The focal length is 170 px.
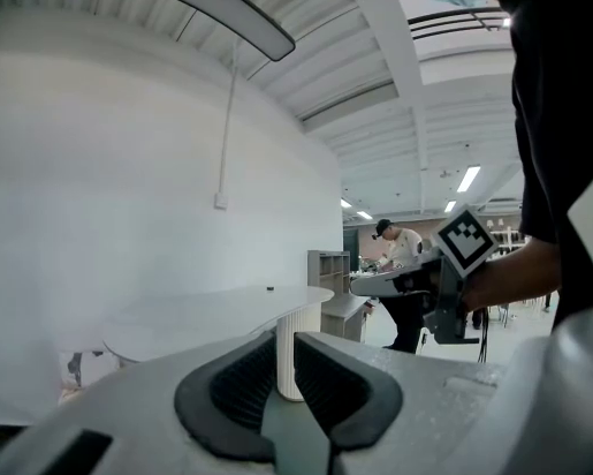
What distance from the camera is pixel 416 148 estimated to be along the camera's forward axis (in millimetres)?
2373

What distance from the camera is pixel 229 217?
44.22 inches

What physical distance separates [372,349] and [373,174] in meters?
4.083

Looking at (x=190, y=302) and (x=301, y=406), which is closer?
(x=190, y=302)

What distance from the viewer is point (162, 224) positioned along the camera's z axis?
77.5 centimetres

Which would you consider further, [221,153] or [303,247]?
[303,247]

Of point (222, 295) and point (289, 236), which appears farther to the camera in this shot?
point (289, 236)

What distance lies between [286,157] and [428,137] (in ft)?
6.847

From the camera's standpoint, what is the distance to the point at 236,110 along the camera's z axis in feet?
3.985

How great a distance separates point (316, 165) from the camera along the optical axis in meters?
2.182

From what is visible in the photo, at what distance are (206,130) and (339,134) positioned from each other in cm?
196.2

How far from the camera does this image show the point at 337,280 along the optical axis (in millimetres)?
2169

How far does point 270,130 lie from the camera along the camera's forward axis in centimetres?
152.0

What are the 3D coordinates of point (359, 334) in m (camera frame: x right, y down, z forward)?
(0.791, 1.177, 1.887)

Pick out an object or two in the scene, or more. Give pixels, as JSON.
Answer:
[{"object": "ribbed leg", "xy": [290, 360]}]

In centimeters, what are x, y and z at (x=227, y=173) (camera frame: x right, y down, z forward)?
(-47.6, -45.4, 112.8)

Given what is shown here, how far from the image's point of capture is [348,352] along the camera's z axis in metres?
0.078

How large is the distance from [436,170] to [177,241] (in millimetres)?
4215
